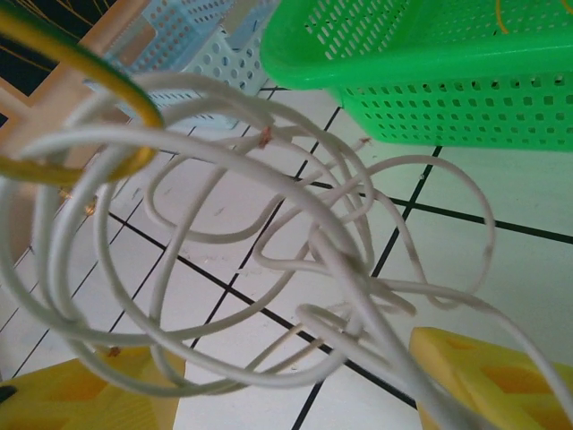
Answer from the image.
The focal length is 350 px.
nearer of the spot at pixel 540,16 and the green basket near 429,99: The green basket near 429,99.
depth of the tiled table near 501,206: 19 cm.
the spot at pixel 516,156 depth (from camera): 20 cm.
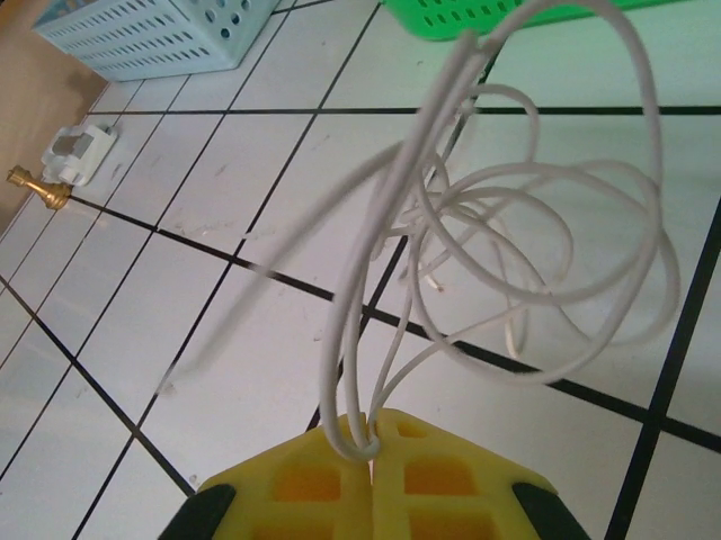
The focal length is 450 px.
nearer of the white tiled table near 169,326 and the spot at pixel 493,65: The spot at pixel 493,65.
depth of the spot at pixel 519,493: 6 cm.
the spot at pixel 27,451 depth (from camera): 27 cm.
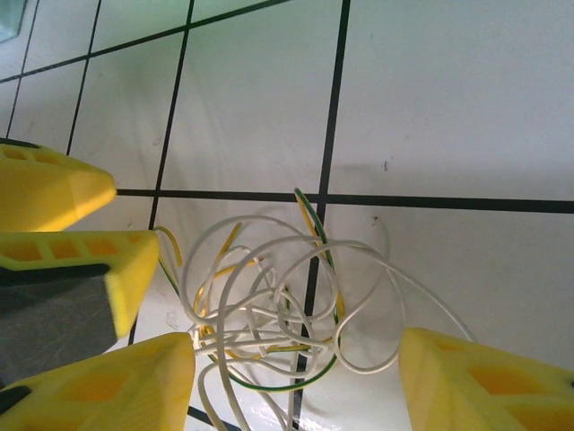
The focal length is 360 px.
nearer of the spot at pixel 219,209 and the white tiles near 430,108: The white tiles near 430,108.
depth of the spot at pixel 188,367: 9 cm.
the spot at pixel 100,332 depth (from camera): 12 cm.
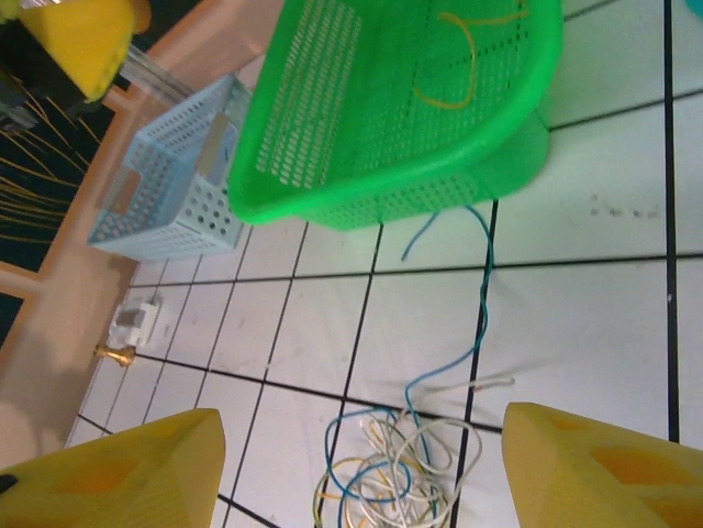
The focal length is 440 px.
nearer of the green basket near 363,187 and the pale blue basket near 166,187: The green basket.
depth of the spot at pixel 521,455: 8 cm.
the spot at pixel 84,418 depth (from camera): 62 cm.
